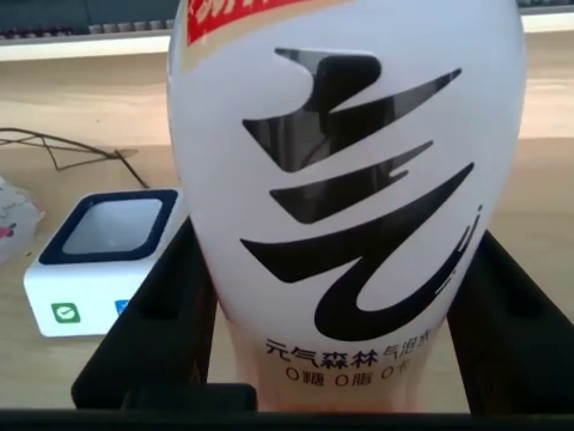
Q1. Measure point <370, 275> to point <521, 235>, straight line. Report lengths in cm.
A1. Approximately 34.0 cm

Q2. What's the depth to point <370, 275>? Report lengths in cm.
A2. Approximately 7.2 cm

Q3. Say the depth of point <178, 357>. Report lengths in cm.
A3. Approximately 7.2 cm

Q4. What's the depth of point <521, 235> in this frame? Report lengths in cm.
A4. Approximately 34.8 cm

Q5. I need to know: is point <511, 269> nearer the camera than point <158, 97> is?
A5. Yes

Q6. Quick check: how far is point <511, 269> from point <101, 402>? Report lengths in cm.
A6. Approximately 8.9 cm

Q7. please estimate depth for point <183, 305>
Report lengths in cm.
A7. Approximately 8.4 cm

